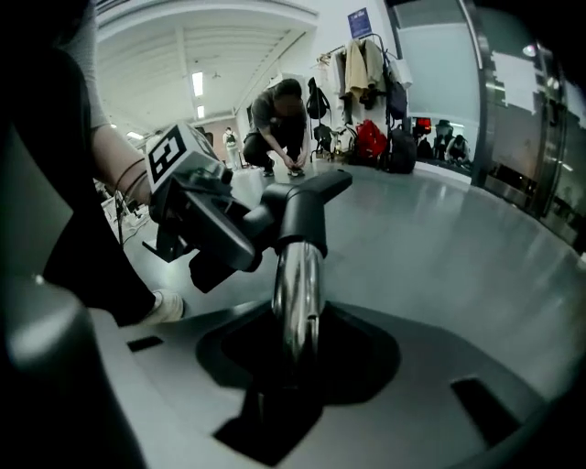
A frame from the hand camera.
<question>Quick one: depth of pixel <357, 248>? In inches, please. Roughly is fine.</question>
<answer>Its depth is about 13 inches.</answer>
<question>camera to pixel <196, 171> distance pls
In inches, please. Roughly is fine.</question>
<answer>The depth is 5 inches.</answer>
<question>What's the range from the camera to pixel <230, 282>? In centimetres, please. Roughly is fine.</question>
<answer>Estimated at 30 centimetres.</answer>
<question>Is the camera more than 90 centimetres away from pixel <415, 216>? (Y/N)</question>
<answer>N</answer>
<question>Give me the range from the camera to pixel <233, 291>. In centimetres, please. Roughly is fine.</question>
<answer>27 centimetres from the camera.</answer>
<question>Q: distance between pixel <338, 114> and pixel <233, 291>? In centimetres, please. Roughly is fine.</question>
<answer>Close to 224 centimetres.</answer>
